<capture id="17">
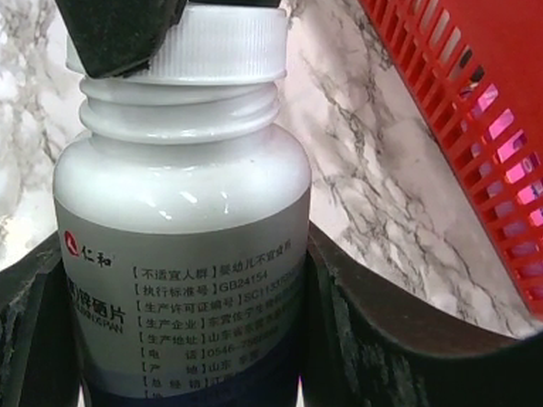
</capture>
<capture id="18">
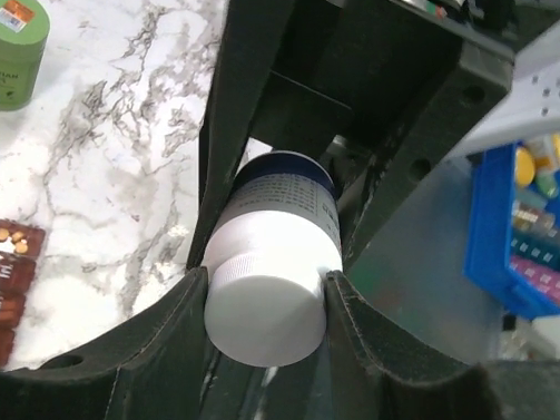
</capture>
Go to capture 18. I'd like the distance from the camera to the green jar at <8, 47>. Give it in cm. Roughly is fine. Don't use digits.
thirty-three centimetres

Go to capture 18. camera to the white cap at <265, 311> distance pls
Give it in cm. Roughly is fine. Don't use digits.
thirteen centimetres

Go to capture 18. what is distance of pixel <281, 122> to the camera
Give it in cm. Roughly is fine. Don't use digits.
twenty centimetres

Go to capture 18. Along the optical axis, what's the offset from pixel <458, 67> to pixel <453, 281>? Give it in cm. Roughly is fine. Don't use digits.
sixty centimetres

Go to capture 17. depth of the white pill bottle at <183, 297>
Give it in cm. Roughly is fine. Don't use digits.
ten centimetres

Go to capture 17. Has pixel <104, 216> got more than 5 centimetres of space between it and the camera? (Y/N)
Y

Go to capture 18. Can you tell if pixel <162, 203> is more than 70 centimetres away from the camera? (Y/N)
N

